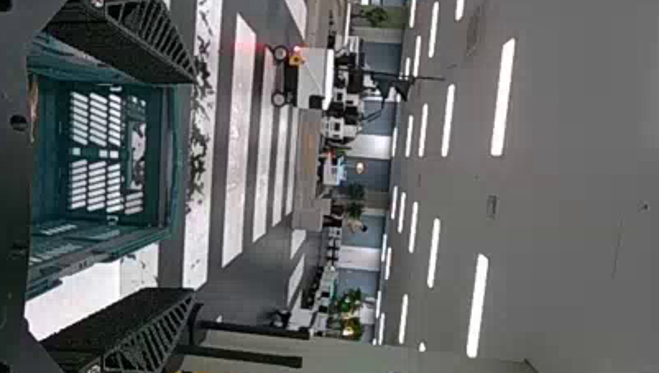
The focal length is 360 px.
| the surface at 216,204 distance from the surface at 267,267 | 2.28 meters. |
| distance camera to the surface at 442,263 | 5.84 meters. |
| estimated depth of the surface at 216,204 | 2.96 meters. |
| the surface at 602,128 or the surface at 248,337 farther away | The surface at 248,337. |
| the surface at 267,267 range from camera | 5.01 meters. |
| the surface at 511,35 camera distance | 3.92 meters. |
